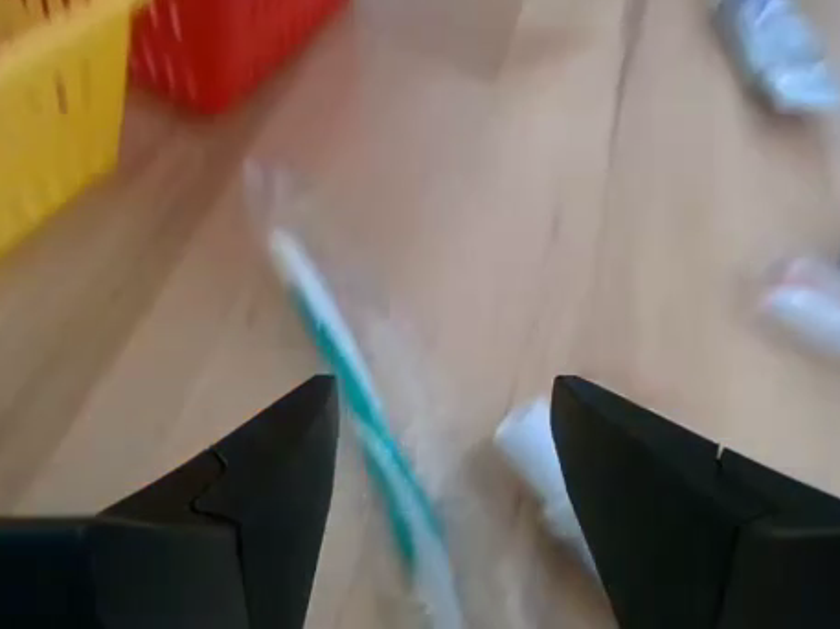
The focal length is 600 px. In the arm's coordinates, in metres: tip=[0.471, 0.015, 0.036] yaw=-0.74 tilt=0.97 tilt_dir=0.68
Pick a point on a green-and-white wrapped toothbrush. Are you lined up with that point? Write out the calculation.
Green-and-white wrapped toothbrush: at (351, 400)
Going straight down, the gripper lands at: (405, 471)
Offset right in the picture ≈ -0.013 m
Offset up in the picture ≈ 0.016 m
Picture right, in the arm's axes = (cos(yaw), sin(yaw)) = (cos(-0.74), sin(-0.74)) = (0.738, -0.674)
Picture up, in the arm's axes = (-sin(yaw), cos(yaw)) = (0.674, 0.738)
Move = offset right × picture right + offset up × picture up = -0.013 × (0.738, -0.674) + 0.016 × (0.674, 0.738) = (0.001, 0.021) m
Target = tip + move = (0.471, 0.015) + (0.001, 0.021) = (0.472, 0.036) m
Distance to move = √(0.001² + 0.021²) = 0.021 m
Lined up (within 0.02 m)? 0.021 ≥ 0.02, so no
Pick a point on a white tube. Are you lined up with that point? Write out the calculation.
White tube: at (539, 462)
Going straight down, the gripper lands at: (405, 471)
Offset right in the picture ≈ 0.032 m
Offset up in the picture ≈ 0.004 m
Picture right, in the arm's axes = (cos(yaw), sin(yaw)) = (cos(-0.74), sin(-0.74)) = (0.738, -0.674)
Picture up, in the arm's axes = (-sin(yaw), cos(yaw)) = (0.674, 0.738)
Move = offset right × picture right + offset up × picture up = 0.032 × (0.738, -0.674) + 0.004 × (0.674, 0.738) = (0.026, -0.019) m
Target = tip + move = (0.471, 0.015) + (0.026, -0.019) = (0.497, -0.004) m
Distance to move = √(0.026² + (-0.019)²) = 0.032 m
Lined up (within 0.02 m)? 0.032 ≥ 0.02, so no
